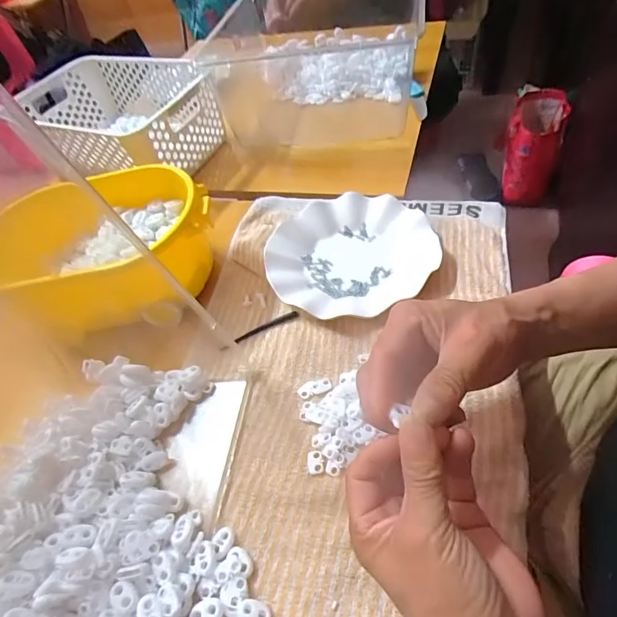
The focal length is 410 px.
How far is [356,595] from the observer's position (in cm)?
27.2

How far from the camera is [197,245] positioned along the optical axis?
1.361ft

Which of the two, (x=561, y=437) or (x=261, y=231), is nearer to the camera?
(x=561, y=437)

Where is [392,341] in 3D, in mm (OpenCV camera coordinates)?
(54, 21, 261)

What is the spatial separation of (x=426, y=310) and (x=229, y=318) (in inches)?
9.45

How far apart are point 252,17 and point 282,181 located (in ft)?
2.213

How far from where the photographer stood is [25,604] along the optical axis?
0.264 m

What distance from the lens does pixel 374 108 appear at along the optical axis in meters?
0.684

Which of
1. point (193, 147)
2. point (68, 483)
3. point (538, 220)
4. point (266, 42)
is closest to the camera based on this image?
point (68, 483)

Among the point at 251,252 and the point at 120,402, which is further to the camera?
the point at 251,252

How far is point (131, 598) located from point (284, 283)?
0.293m

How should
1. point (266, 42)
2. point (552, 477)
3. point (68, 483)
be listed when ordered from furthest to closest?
point (266, 42) > point (552, 477) > point (68, 483)

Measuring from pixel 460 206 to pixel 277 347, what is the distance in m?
0.284

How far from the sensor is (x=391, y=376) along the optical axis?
0.250 metres

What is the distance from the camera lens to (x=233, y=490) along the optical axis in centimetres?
33.2

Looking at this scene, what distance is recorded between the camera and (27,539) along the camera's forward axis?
0.959 feet

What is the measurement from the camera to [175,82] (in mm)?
686

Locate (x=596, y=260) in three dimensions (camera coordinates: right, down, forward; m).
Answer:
(0.293, -0.048, 0.409)

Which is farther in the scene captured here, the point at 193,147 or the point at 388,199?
the point at 193,147

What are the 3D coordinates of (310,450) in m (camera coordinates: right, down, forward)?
(0.002, 0.118, 0.337)

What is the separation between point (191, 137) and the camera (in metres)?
0.608

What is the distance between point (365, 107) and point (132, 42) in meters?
1.896

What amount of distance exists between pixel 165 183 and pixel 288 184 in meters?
0.188
